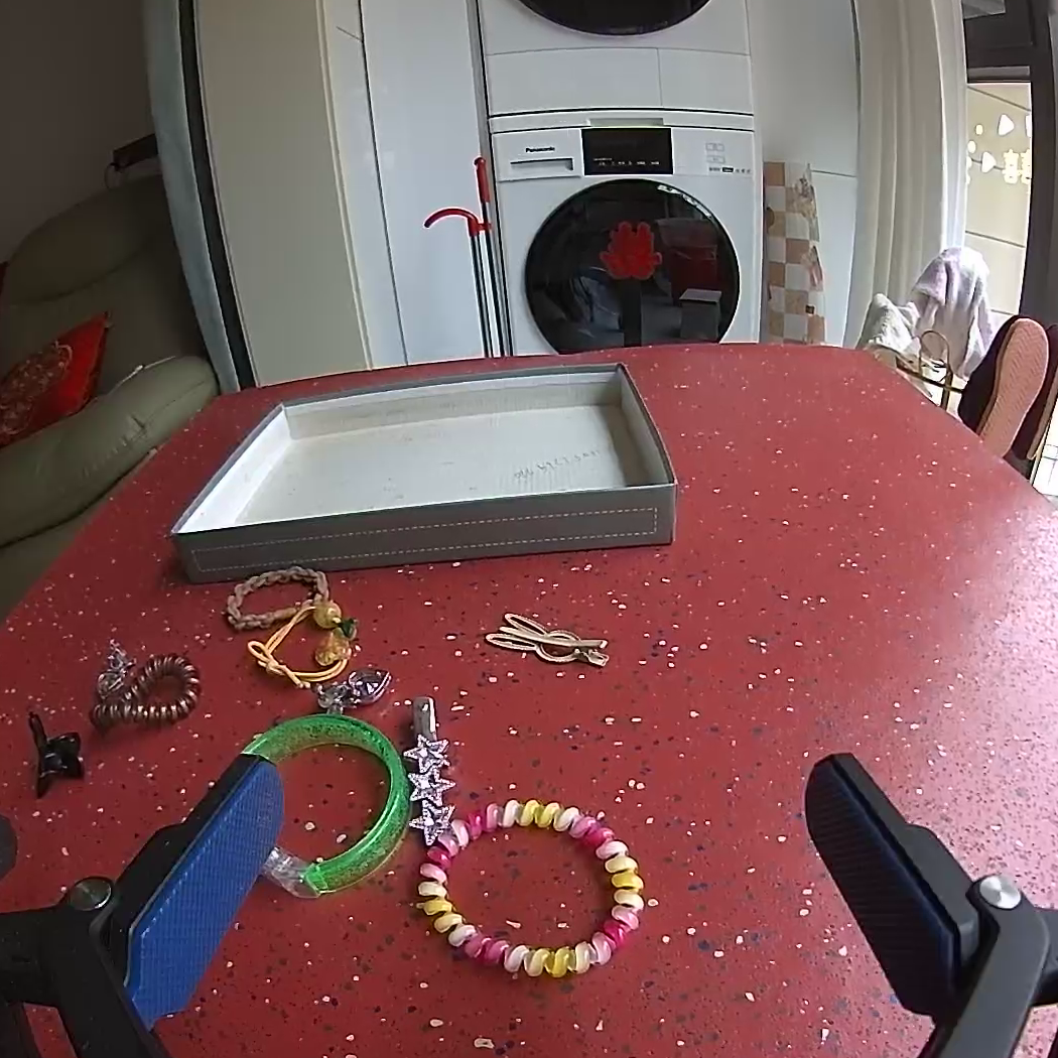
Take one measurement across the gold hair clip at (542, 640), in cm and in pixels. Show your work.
Physical span ≈ 5.3 cm
Endpoints: (499, 628), (607, 660)
Span in the image = √((607 - 499)² + (660 - 628)²) = 113 px
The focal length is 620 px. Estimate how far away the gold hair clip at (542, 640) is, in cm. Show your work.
Depth = focal length × physical span / span in the image = 620 × 5.3 / 113 = 29.1 cm
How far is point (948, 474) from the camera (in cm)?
37.9
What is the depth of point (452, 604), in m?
0.310
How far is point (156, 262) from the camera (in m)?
1.240
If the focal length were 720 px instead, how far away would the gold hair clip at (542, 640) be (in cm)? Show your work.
Depth = focal length × physical span / span in the image = 720 × 5.3 / 113 = 33.8 cm
